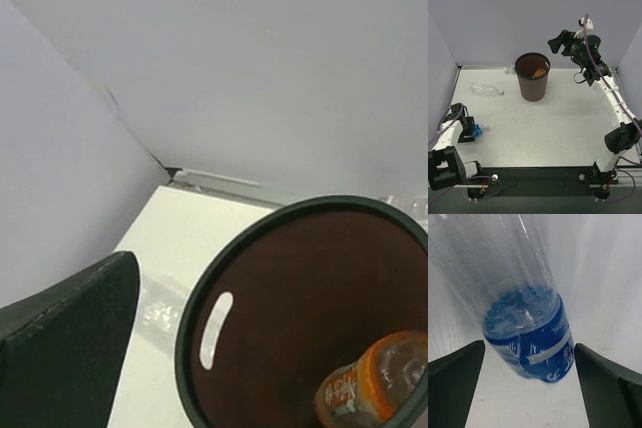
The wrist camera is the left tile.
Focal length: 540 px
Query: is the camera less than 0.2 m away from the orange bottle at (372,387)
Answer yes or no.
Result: No.
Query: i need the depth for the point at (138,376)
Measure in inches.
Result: About 28 in from the camera.
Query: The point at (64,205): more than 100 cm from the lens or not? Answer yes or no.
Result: No.
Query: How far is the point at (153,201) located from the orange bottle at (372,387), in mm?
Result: Best guess: 619 mm.
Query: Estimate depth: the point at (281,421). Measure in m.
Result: I'd say 0.46 m.
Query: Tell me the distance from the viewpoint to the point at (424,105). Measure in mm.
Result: 476 mm from the camera.
